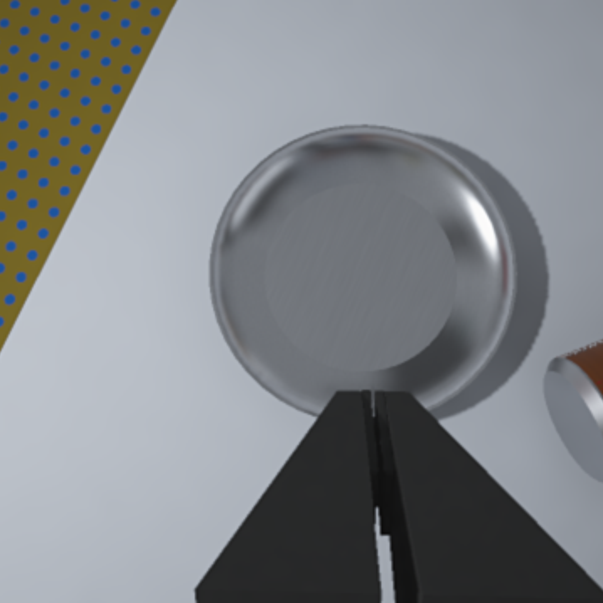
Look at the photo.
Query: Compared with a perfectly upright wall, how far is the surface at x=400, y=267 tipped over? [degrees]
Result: 90
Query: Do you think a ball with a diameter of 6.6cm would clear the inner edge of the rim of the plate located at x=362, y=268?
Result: yes
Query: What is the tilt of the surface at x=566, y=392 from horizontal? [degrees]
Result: 89
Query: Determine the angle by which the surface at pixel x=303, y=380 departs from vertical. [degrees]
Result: 66
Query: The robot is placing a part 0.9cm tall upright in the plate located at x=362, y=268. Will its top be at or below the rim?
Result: yes
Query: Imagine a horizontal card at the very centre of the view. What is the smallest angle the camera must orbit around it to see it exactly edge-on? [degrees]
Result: 79
